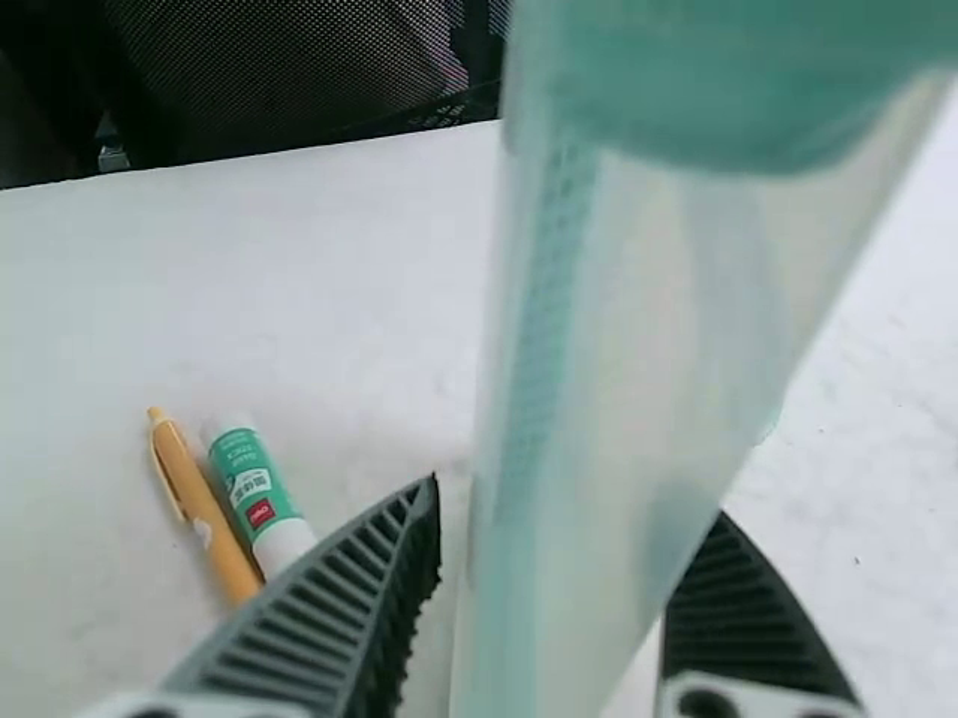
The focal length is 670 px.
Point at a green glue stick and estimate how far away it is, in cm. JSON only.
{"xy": [277, 531], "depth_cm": 23.7}
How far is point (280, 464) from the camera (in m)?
0.28
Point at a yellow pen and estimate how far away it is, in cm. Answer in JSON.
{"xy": [190, 497], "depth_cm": 25.6}
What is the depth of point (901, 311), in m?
0.31
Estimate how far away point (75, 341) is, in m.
0.34
